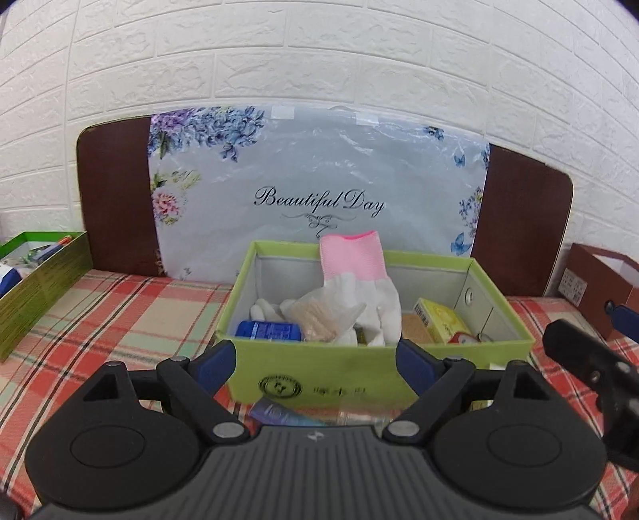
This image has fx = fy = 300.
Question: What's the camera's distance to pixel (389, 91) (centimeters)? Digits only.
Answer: 33.9

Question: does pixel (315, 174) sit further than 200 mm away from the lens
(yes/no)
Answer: yes

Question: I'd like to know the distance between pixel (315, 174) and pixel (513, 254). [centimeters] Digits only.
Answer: 35.2

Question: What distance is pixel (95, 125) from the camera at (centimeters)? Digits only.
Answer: 33.1

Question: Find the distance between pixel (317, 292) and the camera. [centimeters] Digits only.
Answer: 31.0

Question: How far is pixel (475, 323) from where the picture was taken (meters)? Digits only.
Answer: 0.321

